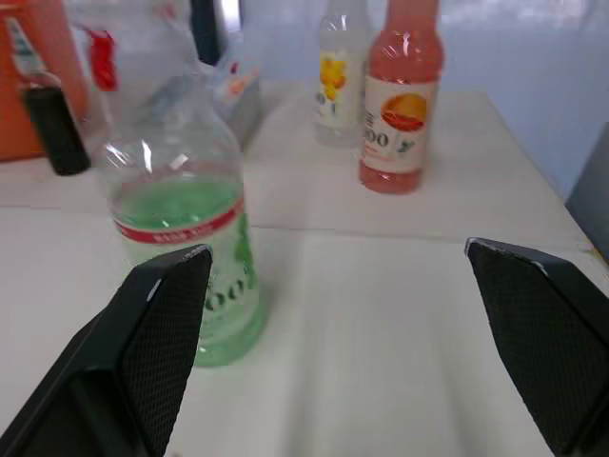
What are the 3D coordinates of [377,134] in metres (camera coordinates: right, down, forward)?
(0.064, -0.080, 0.326)

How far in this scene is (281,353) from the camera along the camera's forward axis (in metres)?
0.217

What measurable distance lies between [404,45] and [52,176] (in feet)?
1.161

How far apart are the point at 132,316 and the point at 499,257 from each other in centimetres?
8.0

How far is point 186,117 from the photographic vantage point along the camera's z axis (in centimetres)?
14.8

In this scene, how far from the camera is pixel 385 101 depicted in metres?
0.311

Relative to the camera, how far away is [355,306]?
24.5cm

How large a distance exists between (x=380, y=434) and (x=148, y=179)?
0.159 meters

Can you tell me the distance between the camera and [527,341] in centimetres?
7.8

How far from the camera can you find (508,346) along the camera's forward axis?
0.086 metres

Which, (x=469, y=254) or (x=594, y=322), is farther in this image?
(x=469, y=254)

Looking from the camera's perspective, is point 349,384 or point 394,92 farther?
point 394,92

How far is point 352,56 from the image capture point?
382 millimetres

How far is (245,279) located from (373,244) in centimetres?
12.9

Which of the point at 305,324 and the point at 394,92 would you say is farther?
the point at 394,92

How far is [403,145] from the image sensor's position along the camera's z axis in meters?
0.332

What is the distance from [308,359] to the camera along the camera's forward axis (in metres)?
0.214

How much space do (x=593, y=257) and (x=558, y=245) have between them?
0.082 feet

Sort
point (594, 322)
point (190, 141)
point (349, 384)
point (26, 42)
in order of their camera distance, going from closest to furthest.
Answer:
point (594, 322) < point (190, 141) < point (349, 384) < point (26, 42)

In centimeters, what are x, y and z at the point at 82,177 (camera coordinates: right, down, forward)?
(-22.1, -5.0, 37.1)

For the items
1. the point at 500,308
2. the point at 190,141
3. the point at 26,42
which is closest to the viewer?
the point at 500,308

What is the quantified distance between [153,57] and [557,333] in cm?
15.0

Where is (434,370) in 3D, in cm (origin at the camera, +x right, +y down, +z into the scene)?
(7.3, 8.0, 20.8)
